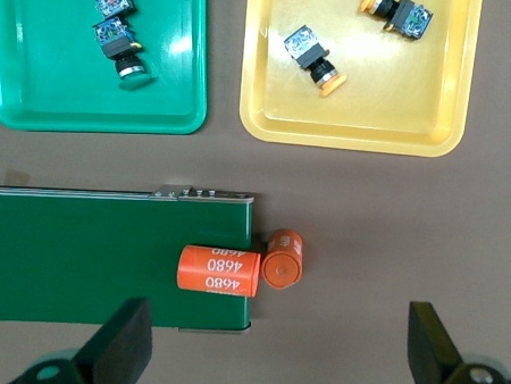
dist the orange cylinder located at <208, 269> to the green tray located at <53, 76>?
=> Close to 307mm.
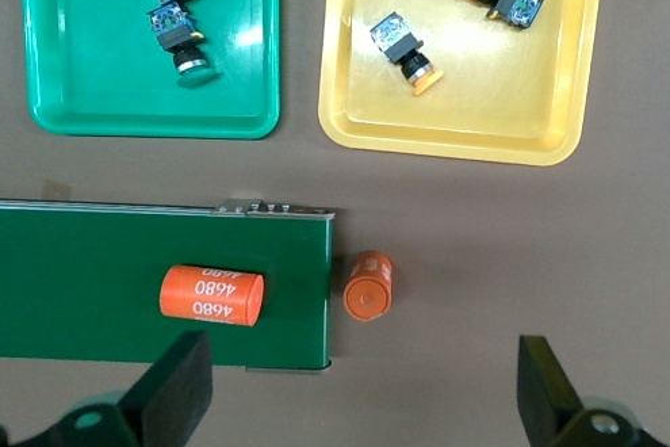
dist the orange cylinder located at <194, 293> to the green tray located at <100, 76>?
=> Close to 252mm.
